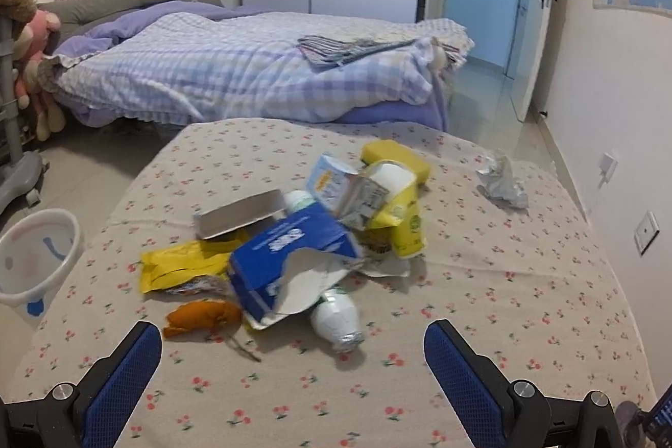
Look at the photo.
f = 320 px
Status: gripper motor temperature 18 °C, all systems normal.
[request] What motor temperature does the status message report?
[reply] 18 °C.
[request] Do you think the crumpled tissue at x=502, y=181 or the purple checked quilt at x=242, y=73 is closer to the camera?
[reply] The crumpled tissue is the nearer one.
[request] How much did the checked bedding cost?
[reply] Can't tell from the photo.
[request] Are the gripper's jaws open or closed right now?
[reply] Open.
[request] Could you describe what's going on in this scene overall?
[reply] A pile of mixed packaging and other items sits on a surface covered with a flowery cloth, in what looks like a bedroom. Behind it is a bed with checked bedding, with a pink stuffed toy and a pale bin off to the left and a white wall on the right.
